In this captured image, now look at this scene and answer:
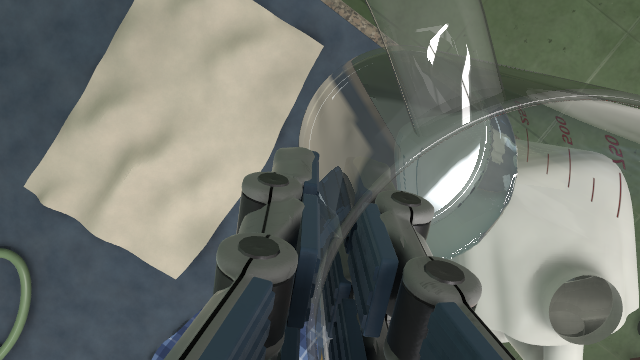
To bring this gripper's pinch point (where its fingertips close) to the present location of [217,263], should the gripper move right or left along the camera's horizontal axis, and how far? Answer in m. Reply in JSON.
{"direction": "left", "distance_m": 0.019}

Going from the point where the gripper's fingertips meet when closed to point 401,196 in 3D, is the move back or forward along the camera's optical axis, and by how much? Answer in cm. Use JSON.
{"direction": "back", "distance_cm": 1.9}

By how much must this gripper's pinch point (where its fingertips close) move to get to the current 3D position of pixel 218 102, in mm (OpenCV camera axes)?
(-107, -102, 390)

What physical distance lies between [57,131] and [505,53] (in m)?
1.10

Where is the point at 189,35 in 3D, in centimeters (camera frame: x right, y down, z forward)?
(-13.5, -15.0, 53.0)

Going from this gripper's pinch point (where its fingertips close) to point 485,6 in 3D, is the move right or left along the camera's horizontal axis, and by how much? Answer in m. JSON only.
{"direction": "right", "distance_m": 0.416}

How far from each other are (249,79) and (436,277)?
0.47m

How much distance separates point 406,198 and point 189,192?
449 mm

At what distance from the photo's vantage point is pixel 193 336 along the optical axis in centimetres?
7.1

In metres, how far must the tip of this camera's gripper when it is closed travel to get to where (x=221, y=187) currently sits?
0.41

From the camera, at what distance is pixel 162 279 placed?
0.57 m

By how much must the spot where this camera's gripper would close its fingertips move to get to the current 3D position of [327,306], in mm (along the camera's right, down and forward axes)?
(2, 18, 6)

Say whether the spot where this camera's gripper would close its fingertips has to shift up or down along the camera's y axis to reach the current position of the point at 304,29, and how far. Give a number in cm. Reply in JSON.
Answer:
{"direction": "up", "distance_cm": 17.6}

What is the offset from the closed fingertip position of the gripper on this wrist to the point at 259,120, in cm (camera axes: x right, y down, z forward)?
(-6.5, -8.3, 39.3)

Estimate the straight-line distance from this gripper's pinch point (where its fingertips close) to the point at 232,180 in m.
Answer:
0.41

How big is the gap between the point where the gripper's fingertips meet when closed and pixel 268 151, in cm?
40.4

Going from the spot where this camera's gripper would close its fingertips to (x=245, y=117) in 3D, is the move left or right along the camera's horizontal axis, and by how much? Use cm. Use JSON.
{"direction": "left", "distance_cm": 7.9}

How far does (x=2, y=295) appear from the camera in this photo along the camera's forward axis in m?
0.58

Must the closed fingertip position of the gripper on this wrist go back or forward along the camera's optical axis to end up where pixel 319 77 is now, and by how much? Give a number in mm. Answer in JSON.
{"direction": "forward", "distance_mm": 386}

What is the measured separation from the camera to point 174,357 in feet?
0.23
